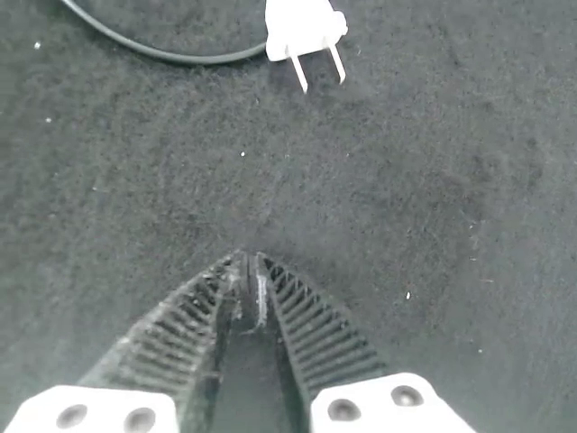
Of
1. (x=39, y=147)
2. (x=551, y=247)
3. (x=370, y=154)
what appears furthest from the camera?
(x=551, y=247)

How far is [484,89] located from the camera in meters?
0.157

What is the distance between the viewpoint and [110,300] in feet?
0.396

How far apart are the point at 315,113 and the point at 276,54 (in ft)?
0.074

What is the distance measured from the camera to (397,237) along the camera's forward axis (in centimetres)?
14.6

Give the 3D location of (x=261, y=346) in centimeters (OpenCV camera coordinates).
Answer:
(-0.7, 4.4, 13.3)

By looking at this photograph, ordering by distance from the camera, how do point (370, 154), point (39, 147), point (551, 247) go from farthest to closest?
1. point (551, 247)
2. point (370, 154)
3. point (39, 147)

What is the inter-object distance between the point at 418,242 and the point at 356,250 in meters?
0.025

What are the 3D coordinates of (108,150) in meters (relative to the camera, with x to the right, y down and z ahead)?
(-0.051, -0.018, 0.119)

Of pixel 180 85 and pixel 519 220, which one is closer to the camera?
pixel 180 85

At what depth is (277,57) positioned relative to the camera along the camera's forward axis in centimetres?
13.3

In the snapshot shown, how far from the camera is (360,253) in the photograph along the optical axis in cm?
14.2

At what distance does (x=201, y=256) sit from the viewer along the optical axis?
12.8 cm

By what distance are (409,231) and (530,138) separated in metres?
0.066

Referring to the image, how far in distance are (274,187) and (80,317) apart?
0.227ft

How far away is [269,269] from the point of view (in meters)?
0.121

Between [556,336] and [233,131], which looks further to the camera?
[556,336]

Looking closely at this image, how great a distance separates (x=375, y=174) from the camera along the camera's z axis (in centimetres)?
14.4

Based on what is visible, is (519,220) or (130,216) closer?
(130,216)

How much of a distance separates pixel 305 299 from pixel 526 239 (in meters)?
0.107

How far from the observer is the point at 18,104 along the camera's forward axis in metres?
0.113

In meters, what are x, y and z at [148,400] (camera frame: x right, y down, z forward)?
(-0.024, 0.034, 0.074)

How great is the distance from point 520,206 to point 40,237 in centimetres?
16.8
